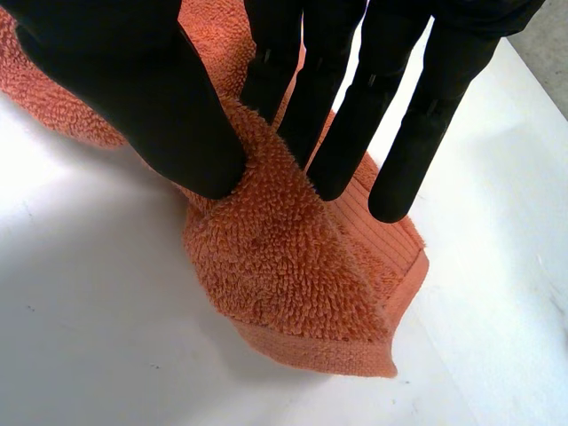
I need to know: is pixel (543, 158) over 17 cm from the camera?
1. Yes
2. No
1.
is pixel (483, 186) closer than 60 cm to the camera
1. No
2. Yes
2.
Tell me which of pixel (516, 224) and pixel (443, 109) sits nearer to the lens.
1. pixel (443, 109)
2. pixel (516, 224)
1.
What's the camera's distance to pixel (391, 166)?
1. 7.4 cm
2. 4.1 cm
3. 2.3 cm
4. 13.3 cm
4.
